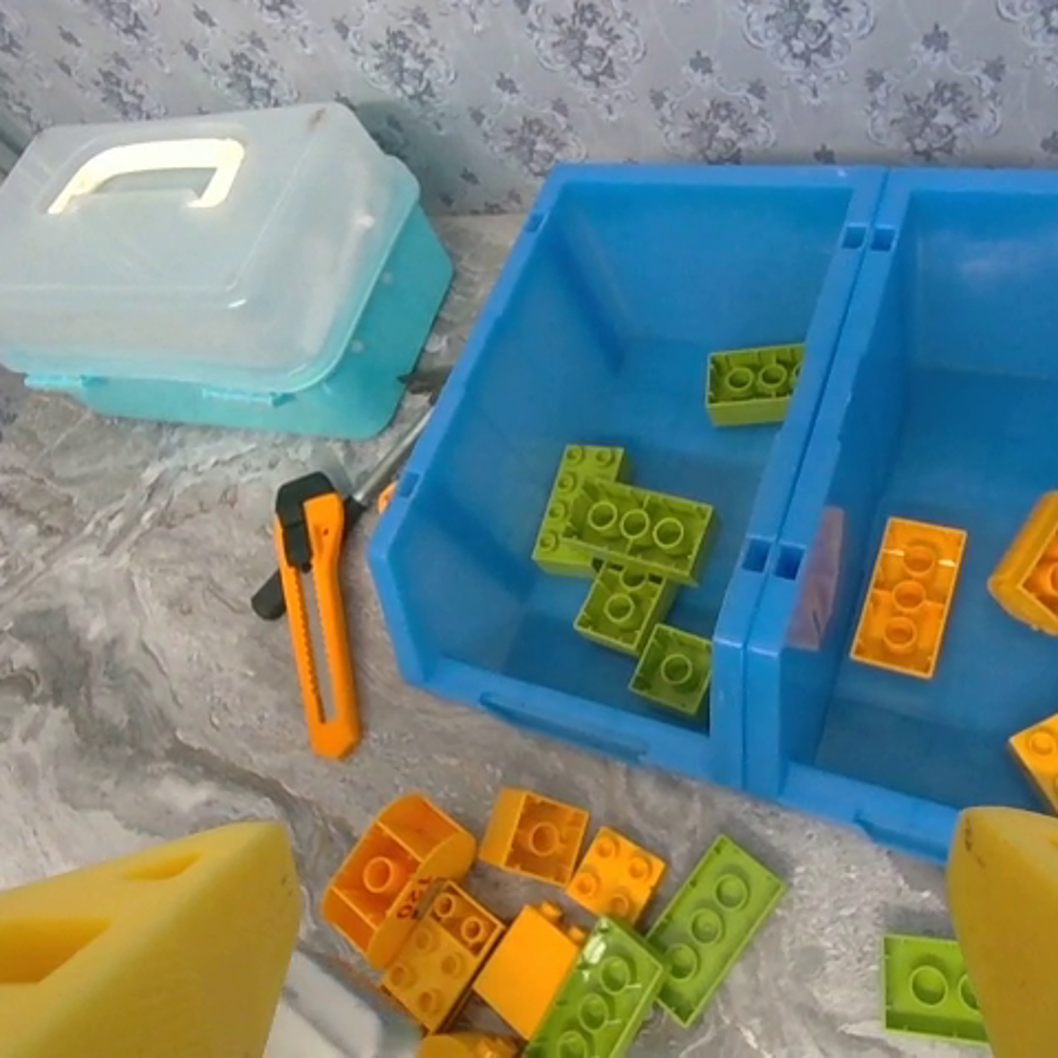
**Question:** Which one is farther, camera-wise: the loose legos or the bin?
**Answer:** loose legos

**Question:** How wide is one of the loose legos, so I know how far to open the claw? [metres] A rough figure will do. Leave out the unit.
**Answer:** 0.04

